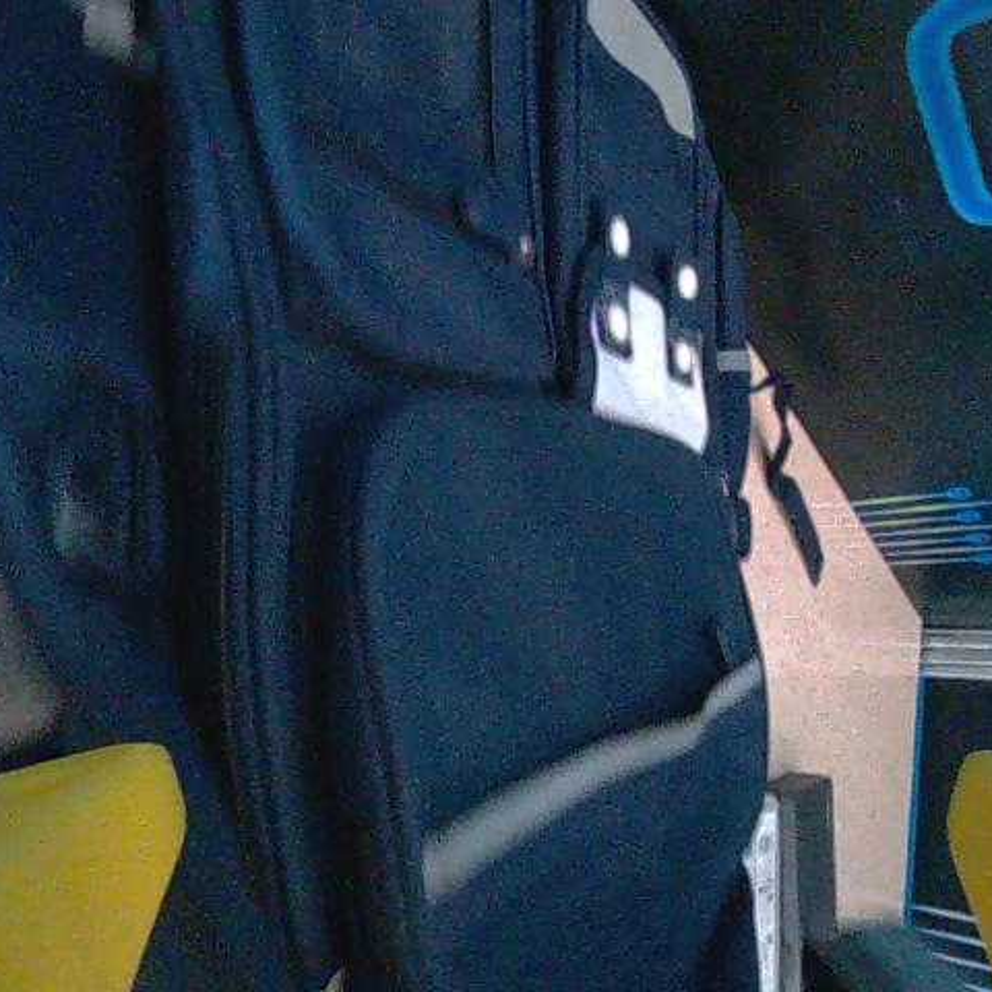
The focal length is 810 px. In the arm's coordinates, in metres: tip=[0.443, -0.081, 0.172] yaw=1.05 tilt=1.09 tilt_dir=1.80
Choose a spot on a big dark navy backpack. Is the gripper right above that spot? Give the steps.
Big dark navy backpack: at (325, 319)
Spot straight below the gripper: (150, 728)
Gap right in the image ≈ 0.035 m
Gap up in the image ≈ 0.092 m
Image right, in the arm's axes = (cos(yaw), sin(yaw)) = (cos(1.05), sin(1.05)) = (0.498, 0.867)
Image up, in the arm's axes = (-sin(yaw), cos(yaw)) = (-0.867, 0.498)
Move = gap right × image right + gap up × image up = 0.035 × (0.498, 0.867) + 0.092 × (-0.867, 0.498) = (-0.062, 0.076) m
New position = tip + move = (0.443, -0.081) + (-0.062, 0.076) = (0.381, -0.005) m
Length of the move = √((-0.062)² + 0.076²) = 0.098 m
Lined up (within 0.02 m)? 0.098 ≥ 0.02, so no
